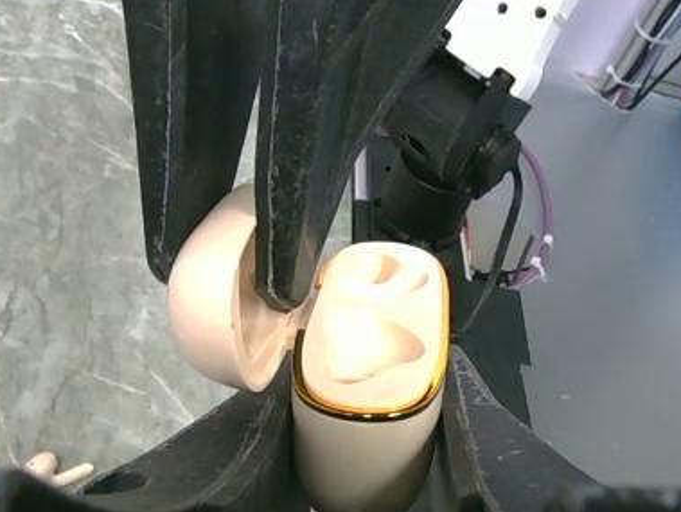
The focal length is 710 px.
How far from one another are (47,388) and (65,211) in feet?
0.434

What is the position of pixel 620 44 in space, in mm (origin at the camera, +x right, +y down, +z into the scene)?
(296, -224, 720)

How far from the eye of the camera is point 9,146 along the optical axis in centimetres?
49.9

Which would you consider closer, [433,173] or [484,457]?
[484,457]

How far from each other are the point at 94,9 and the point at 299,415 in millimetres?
605

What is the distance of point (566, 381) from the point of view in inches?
18.50

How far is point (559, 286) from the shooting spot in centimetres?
52.9

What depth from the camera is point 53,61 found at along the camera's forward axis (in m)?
0.568

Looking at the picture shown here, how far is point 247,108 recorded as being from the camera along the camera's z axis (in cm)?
12.8

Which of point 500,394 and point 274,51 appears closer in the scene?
point 274,51

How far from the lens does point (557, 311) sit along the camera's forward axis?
0.512 metres

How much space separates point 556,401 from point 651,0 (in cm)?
44.4

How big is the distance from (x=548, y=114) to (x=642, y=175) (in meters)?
0.109

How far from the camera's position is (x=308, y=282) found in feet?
0.381

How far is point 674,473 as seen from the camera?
43.9 centimetres

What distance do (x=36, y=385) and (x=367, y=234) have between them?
0.781 ft

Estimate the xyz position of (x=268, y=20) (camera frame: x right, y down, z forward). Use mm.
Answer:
(-9, -31, 94)

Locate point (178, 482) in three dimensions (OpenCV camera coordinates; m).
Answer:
(-0.017, 0.024, 0.077)

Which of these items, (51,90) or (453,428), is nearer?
(453,428)

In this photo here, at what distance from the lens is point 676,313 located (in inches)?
21.33

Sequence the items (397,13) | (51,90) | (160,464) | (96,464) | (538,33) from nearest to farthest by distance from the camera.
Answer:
(160,464), (397,13), (96,464), (538,33), (51,90)

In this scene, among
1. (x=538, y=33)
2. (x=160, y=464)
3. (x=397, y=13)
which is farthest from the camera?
(x=538, y=33)

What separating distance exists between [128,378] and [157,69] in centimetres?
33.2
